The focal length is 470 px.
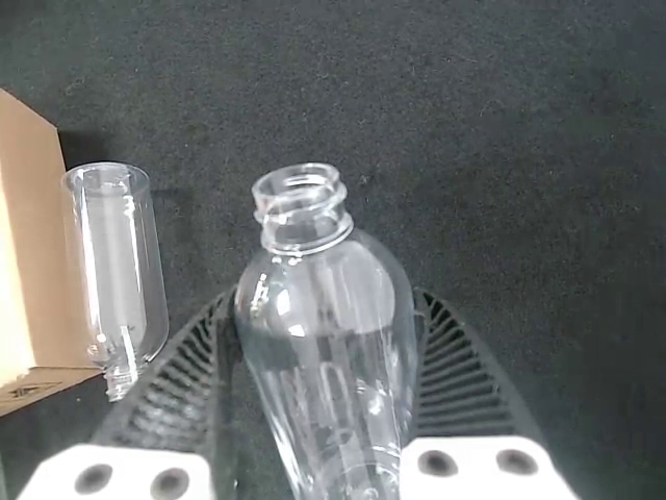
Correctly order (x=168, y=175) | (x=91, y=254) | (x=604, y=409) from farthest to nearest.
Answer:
(x=168, y=175) > (x=91, y=254) > (x=604, y=409)

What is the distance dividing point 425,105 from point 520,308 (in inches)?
4.39

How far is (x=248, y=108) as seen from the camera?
0.867 feet

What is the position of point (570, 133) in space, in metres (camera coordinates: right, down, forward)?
(0.116, -0.053, 0.226)

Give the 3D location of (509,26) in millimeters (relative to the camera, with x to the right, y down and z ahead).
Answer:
(94, -113, 246)

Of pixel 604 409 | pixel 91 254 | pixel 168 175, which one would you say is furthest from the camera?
pixel 168 175

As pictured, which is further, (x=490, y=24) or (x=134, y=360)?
(x=490, y=24)

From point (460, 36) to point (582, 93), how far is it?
67 millimetres

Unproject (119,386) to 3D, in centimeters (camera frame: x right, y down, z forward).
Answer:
(-9.2, 6.3, 21.0)

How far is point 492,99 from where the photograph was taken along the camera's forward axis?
0.238m

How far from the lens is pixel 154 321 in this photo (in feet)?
0.733

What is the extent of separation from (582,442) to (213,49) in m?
0.273

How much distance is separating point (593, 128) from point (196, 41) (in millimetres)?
222

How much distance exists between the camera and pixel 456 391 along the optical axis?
0.094m

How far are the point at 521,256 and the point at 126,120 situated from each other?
22.9cm

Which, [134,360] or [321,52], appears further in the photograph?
[321,52]

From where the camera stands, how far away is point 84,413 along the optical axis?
0.776 feet

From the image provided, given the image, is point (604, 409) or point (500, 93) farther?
point (500, 93)

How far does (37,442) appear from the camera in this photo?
9.36 inches

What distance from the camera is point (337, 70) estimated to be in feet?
0.852

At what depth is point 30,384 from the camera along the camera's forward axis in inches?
8.25

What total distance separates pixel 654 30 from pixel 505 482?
0.818 ft

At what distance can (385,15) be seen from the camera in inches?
10.33
